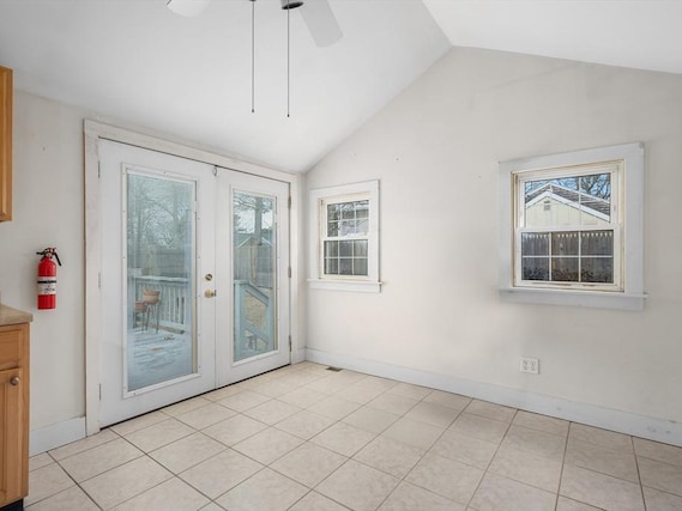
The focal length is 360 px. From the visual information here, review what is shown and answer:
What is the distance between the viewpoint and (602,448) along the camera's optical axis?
2488 mm

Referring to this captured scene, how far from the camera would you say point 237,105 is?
319 cm

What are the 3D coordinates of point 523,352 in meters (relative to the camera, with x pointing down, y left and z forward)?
(0.84, -1.58, 3.11)

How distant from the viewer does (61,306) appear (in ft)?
8.47

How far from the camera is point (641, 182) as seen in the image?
2.61 m

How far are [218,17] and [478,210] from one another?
2544 mm

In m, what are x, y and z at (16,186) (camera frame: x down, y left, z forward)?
(-0.45, 2.11, 2.38)

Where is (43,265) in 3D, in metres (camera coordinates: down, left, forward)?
(0.06, 1.97, 2.43)

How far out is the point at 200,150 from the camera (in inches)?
135

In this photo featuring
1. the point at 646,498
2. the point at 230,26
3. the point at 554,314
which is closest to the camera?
the point at 646,498

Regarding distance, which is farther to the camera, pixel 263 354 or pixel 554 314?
pixel 263 354

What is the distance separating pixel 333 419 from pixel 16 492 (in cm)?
193

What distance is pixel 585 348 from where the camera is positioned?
2841 millimetres

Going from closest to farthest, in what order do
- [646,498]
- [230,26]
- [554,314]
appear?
[646,498] < [230,26] < [554,314]

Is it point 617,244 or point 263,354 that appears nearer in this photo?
point 617,244

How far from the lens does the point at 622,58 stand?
8.35 ft

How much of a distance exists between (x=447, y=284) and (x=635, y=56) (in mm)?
2188

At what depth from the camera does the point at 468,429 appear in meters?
2.77

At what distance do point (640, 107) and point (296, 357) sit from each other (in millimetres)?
4070

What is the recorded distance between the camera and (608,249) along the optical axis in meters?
2.80

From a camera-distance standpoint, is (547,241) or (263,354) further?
(263,354)

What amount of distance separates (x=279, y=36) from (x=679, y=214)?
3.14 meters

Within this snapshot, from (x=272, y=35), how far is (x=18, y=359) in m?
2.57
